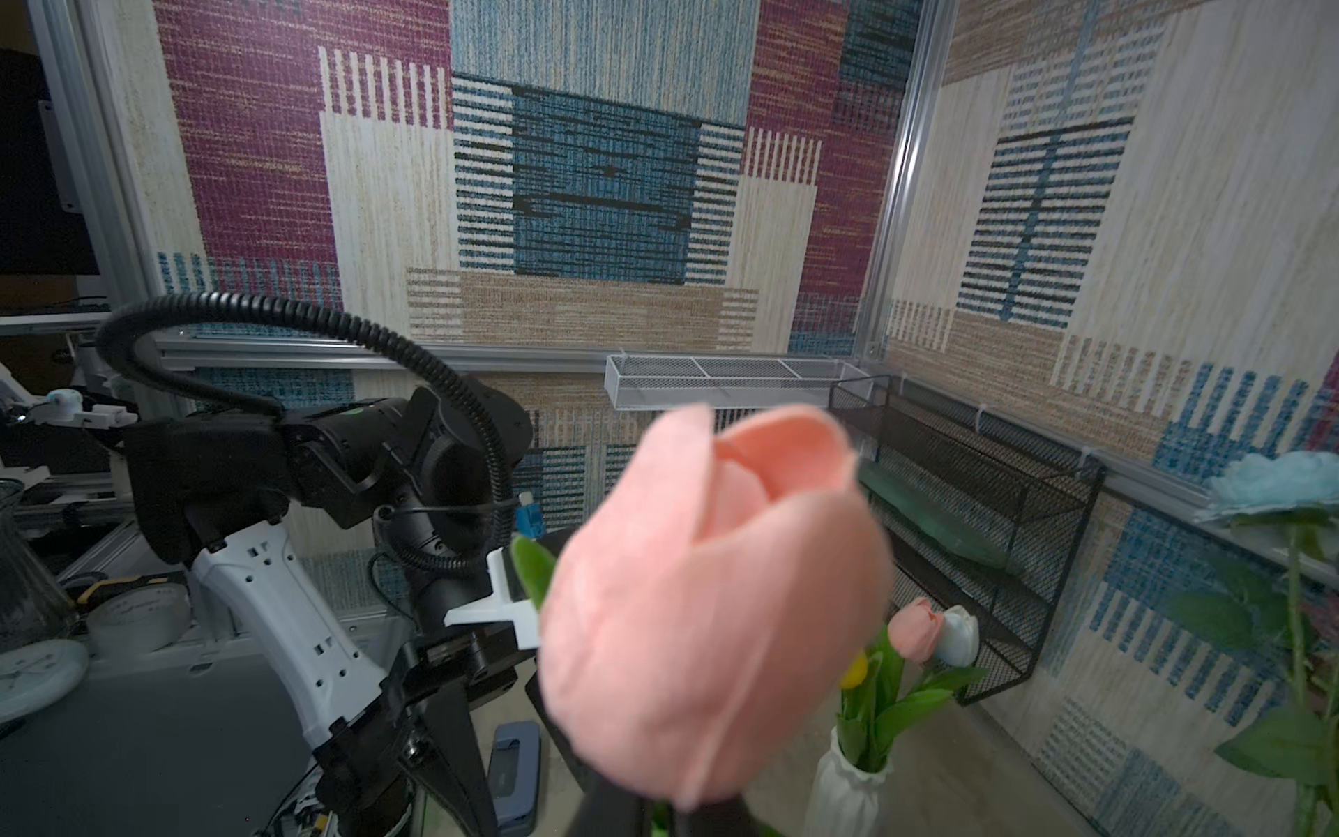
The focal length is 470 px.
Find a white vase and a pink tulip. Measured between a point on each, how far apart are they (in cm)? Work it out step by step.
White vase: at (848, 800), depth: about 40.2 cm
Pink tulip: at (913, 629), depth: about 35.3 cm
Difference in the image plane: about 16.0 cm
Depth difference = 40.2 - 35.3 = 4.9 cm
Straight-line distance = sqrt(difference in the image plane^2 + depth difference^2) = sqrt(16.0^2 + 4.9^2) = 16.7 cm
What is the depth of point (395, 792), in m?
0.082
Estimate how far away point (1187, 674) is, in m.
0.493
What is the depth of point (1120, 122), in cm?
51.4
